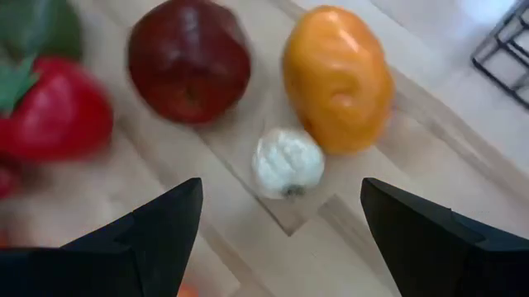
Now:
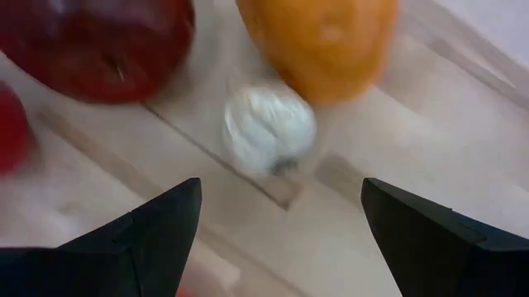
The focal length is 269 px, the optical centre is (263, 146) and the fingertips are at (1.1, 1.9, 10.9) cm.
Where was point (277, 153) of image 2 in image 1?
[290, 180]
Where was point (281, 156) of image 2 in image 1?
[293, 184]
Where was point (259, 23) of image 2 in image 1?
[295, 87]
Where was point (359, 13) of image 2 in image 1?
[363, 91]
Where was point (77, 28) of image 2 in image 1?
[178, 68]
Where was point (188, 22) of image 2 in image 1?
[246, 77]
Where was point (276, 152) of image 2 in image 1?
[290, 179]
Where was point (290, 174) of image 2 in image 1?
[299, 209]
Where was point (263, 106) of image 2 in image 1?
[286, 141]
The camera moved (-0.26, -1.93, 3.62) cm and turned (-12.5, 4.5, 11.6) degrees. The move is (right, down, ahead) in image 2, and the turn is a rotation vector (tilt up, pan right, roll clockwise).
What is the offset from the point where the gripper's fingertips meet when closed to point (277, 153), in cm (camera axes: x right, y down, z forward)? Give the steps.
In image 1: (290, 180)
Lens distortion: small
With the camera's turn undone = (290, 180) rotated by (12.5, -4.5, -11.6) degrees = (269, 117)
Parallax in y = 117 - 153 = -36 px
Pixels from centre = 117 - 146 = -29 px
Depth = (focal length * move down - pixels from centre * move ahead) / parallax = (269 * (-1.93) - (-29) * 3.62) / (-36) = (-519.17 - (-104.98)) / (-36) = -414.19 / (-36) = 11.5 cm
Right of the camera = (x - centre x) * depth / focal length = (277 - 263) * 11.5 / 269 = 0.6 cm
Down from the camera = (y - centre y) * depth / focal length = (153 - 146) * 11.5 / 269 = 0.3 cm
Offset = (right, down, depth) - fingertips = (0.6, 0.3, 11.5) - (1.1, 1.9, 10.9) = (-0.5, -1.6, 0.6) cm
Would the fingertips close on that exact spot? maybe
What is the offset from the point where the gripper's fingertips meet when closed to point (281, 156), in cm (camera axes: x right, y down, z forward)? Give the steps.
In image 1: (293, 184)
Lens distortion: small
With the camera's turn undone = (293, 184) rotated by (12.5, -4.5, -11.6) degrees = (273, 121)
Parallax in y = 121 - 156 = -35 px
Pixels from centre = 121 - 146 = -25 px
Depth = (focal length * move down - pixels from centre * move ahead) / parallax = (269 * (-1.93) - (-25) * 3.62) / (-35) = (-519.17 - (-90.5)) / (-35) = -428.67 / (-35) = 12.2 cm
Right of the camera = (x - centre x) * depth / focal length = (281 - 263) * 12.2 / 269 = 0.8 cm
Down from the camera = (y - centre y) * depth / focal length = (156 - 146) * 12.2 / 269 = 0.5 cm
Offset = (right, down, depth) - fingertips = (0.8, 0.5, 12.2) - (1.1, 1.9, 10.9) = (-0.3, -1.4, 1.3) cm
Would the fingertips close on that exact spot? no
